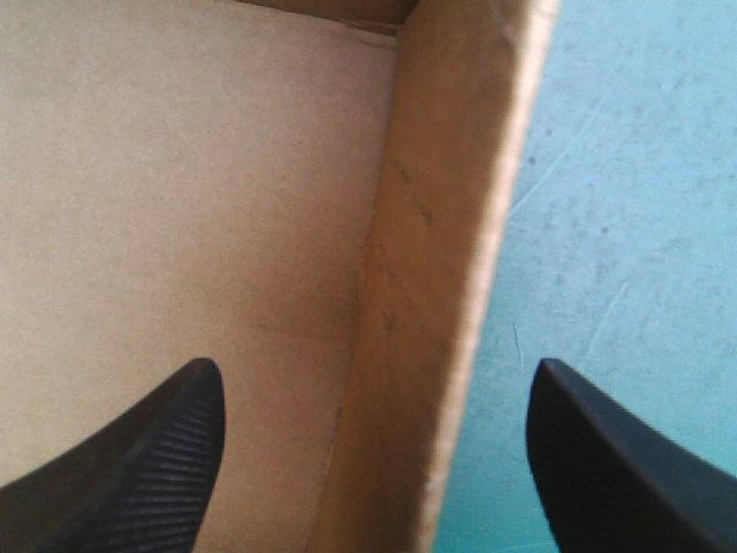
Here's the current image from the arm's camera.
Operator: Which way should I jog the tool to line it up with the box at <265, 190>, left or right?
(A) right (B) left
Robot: B
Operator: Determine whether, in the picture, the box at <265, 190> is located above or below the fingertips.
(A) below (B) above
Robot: B
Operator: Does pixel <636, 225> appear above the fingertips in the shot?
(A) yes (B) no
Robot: A
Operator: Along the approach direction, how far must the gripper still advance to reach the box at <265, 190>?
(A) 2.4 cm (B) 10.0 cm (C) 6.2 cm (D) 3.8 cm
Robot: C
